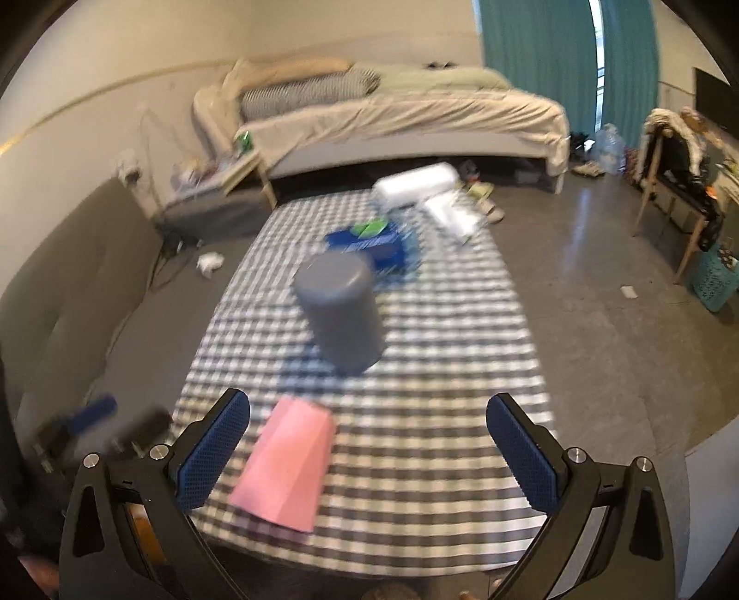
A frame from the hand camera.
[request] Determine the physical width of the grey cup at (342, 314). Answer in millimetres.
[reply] 58 mm.
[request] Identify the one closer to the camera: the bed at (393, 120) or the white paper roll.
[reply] The white paper roll.
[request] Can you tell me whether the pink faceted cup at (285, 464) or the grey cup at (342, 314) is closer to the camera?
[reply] The pink faceted cup.
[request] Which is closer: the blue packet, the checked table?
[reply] The checked table.
